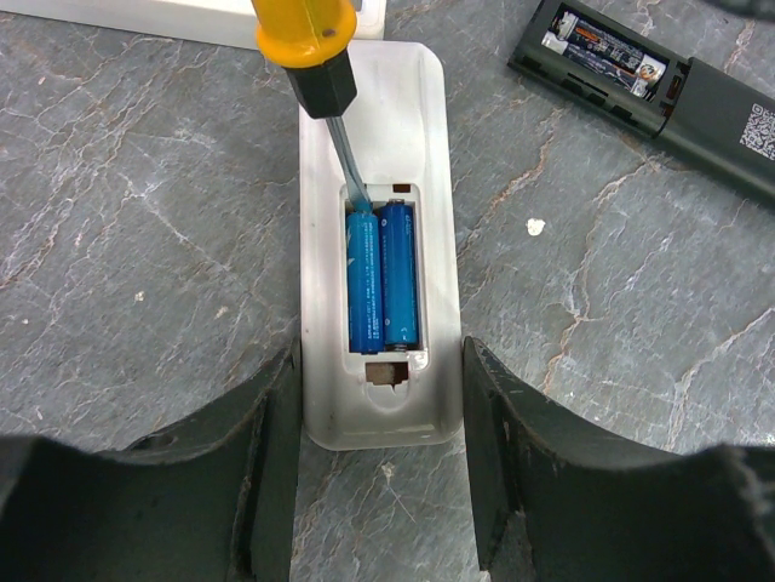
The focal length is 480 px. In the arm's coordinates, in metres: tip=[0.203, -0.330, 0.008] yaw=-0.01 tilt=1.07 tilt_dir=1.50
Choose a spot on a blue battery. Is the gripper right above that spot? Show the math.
Blue battery: at (396, 217)
Going straight down, the gripper lands at: (387, 354)
Offset right in the picture ≈ 0.002 m
Offset up in the picture ≈ 0.041 m
Picture right, in the arm's axes = (cos(yaw), sin(yaw)) = (cos(-0.01), sin(-0.01)) = (1.000, -0.010)
Picture up, in the arm's axes = (-sin(yaw), cos(yaw)) = (0.010, 1.000)
Move = offset right × picture right + offset up × picture up = 0.002 × (1.000, -0.010) + 0.041 × (0.010, 1.000) = (0.002, 0.041) m
Goal = tip + move = (0.203, -0.330) + (0.002, 0.041) = (0.205, -0.289) m
Distance to move = √(0.002² + 0.041²) = 0.041 m
Lined up (within 0.02 m)? 0.041 ≥ 0.02, so no
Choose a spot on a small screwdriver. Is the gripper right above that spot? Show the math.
Small screwdriver: at (303, 35)
Going straight down, the gripper lands at: (387, 354)
Offset right in the picture ≈ -0.023 m
Offset up in the picture ≈ 0.053 m
Picture right, in the arm's axes = (cos(yaw), sin(yaw)) = (cos(-0.01), sin(-0.01)) = (1.000, -0.010)
Picture up, in the arm's axes = (-sin(yaw), cos(yaw)) = (0.010, 1.000)
Move = offset right × picture right + offset up × picture up = -0.023 × (1.000, -0.010) + 0.053 × (0.010, 1.000) = (-0.022, 0.053) m
Goal = tip + move = (0.203, -0.330) + (-0.022, 0.053) = (0.181, -0.277) m
Distance to move = √((-0.022)² + 0.053²) = 0.057 m
Lined up (within 0.02 m)? 0.057 ≥ 0.02, so no
